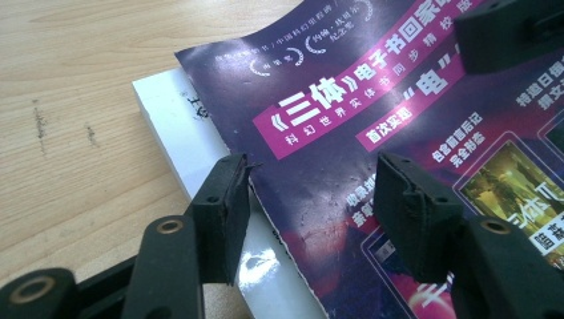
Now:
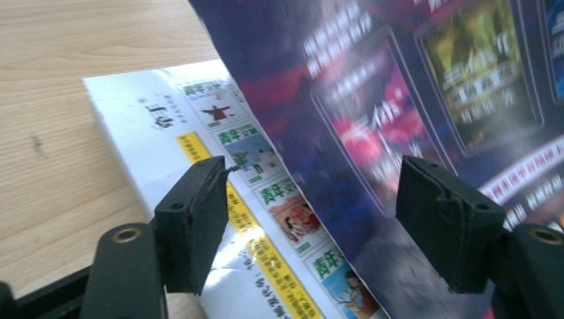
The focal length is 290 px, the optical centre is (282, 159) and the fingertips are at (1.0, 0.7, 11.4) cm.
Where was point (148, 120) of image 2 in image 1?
[189, 111]
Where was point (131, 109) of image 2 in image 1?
[173, 103]
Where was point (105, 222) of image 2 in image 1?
[151, 207]
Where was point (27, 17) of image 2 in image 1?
[82, 17]
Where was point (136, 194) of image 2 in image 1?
[178, 182]
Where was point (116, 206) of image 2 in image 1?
[160, 192]
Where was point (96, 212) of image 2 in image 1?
[143, 197]
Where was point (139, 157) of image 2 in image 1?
[181, 148]
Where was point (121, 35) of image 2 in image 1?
[164, 27]
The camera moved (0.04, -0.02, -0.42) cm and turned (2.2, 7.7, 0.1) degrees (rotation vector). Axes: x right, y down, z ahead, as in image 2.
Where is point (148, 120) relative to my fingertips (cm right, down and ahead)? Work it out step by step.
Match in image 1: (189, 111)
Lens distortion: small
Corrected for the turn = (189, 111) rotated by (-2.2, -7.7, -0.1) degrees = (144, 120)
Parallax in x = 144 - 148 = -4 px, too small to triangulate
Estimated depth ≈ 13.2 cm
Right of the camera = (x - centre x) · depth / focal length = (148 - 282) · 13.2 / 290 = -6.1 cm
Down from the camera = (y - centre y) · depth / focal length = (120 - 159) · 13.2 / 290 = -1.8 cm
Offset = (right, down, depth) - fingertips = (-6.1, -1.8, 13.2) - (1.0, 0.7, 11.4) = (-7.1, -2.5, 1.8) cm
Is that point where the fingertips would close? no
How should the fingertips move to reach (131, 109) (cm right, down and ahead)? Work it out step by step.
Match in image 1: (173, 103)
Lens distortion: small
Corrected for the turn = (173, 103) rotated by (-2.2, -7.7, -0.1) degrees = (127, 112)
Parallax in x = 127 - 131 = -4 px, too small to triangulate
Estimated depth ≈ 13.3 cm
Right of the camera = (x - centre x) · depth / focal length = (131 - 282) · 13.3 / 290 = -6.9 cm
Down from the camera = (y - centre y) · depth / focal length = (109 - 159) · 13.3 / 290 = -2.3 cm
Offset = (right, down, depth) - fingertips = (-6.9, -2.3, 13.3) - (1.0, 0.7, 11.4) = (-7.9, -3.0, 1.9) cm
Is that point where the fingertips would close? no
